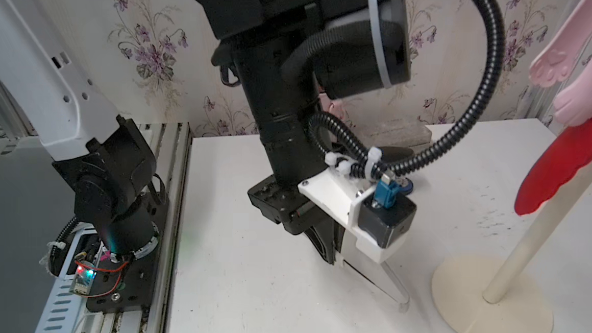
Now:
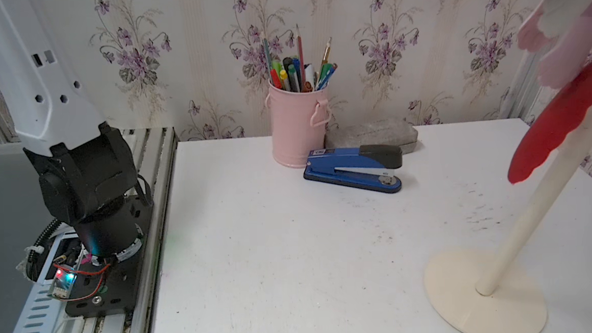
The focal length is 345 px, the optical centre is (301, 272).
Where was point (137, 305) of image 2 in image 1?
[153, 303]
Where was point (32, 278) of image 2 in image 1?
[54, 272]
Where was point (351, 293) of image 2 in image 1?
[359, 296]
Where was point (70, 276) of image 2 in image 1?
[90, 272]
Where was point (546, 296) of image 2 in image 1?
[553, 305]
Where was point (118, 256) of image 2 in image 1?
[135, 254]
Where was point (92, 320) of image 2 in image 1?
[111, 316]
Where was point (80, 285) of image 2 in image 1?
[99, 282]
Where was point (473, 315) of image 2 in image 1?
[479, 323]
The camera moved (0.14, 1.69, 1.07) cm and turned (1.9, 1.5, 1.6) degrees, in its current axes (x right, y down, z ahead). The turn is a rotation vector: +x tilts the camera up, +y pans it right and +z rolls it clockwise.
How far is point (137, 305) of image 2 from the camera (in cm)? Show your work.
In image 1: (153, 303)
Lens distortion: small
Corrected for the turn = (153, 303) rotated by (-1.9, -1.5, -1.6) degrees = (143, 319)
Disparity in y = 319 - 305 = 14 px
Pixels from centre = 319 - 272 = 47 px
Depth = (focal length · move down - pixels from centre · move ahead) / disparity = (345 · 1.69 - 47 · 1.07) / 14 = (583.05 - 50.29) / 14 = 532.76 / 14 = 38.1 cm
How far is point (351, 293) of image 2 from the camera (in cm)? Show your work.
In image 1: (359, 296)
Lens distortion: small
Corrected for the turn = (359, 296) rotated by (-1.9, -1.5, -1.6) degrees = (351, 306)
Disparity in y = 306 - 293 = 13 px
Pixels from centre = 306 - 272 = 34 px
Depth = (focal length · move down - pixels from centre · move ahead) / disparity = (345 · 1.69 - 34 · 1.07) / 13 = (583.05 - 36.38) / 13 = 546.67 / 13 = 42.1 cm
